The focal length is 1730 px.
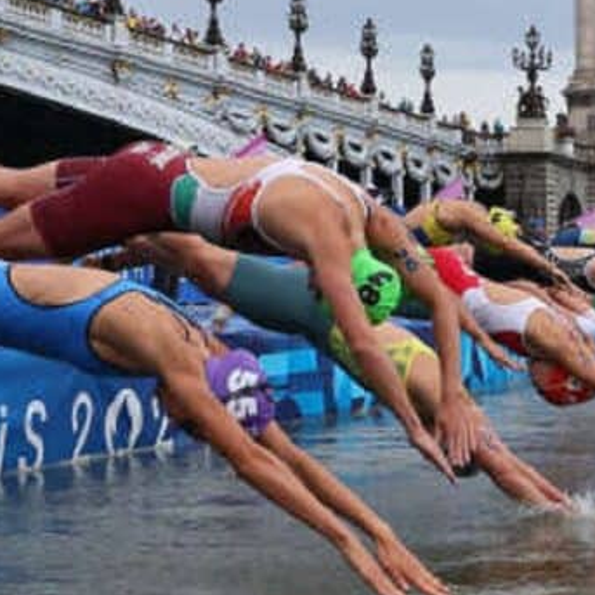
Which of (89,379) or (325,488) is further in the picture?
(89,379)

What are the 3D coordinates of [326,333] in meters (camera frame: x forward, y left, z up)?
(9.28, -0.16, -0.19)

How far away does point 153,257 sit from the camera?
930 cm

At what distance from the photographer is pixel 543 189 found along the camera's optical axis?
72185 mm

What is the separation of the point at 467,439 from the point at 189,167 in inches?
73.8

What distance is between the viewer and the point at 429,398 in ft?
31.4

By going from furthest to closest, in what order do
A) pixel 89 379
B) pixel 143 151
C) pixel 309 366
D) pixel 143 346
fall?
1. pixel 309 366
2. pixel 89 379
3. pixel 143 151
4. pixel 143 346

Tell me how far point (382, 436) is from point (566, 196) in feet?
200

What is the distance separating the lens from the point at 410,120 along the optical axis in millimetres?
68237

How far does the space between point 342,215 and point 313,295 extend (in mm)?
1666

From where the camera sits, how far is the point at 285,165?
304 inches

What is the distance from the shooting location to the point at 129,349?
6626 mm

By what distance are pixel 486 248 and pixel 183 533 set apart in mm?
4028

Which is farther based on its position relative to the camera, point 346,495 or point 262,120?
point 262,120

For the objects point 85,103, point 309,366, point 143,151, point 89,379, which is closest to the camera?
point 143,151

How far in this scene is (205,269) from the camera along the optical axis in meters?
9.41

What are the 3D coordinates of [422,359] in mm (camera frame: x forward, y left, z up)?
(9609, -690, -344)

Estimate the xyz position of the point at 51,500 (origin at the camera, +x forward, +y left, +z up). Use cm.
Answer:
(1076, 153, -126)

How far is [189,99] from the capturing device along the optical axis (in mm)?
53998

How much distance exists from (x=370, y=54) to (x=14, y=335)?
69358 mm

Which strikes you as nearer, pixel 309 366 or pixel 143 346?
pixel 143 346

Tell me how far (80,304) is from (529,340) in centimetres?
600

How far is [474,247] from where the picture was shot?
44.4ft
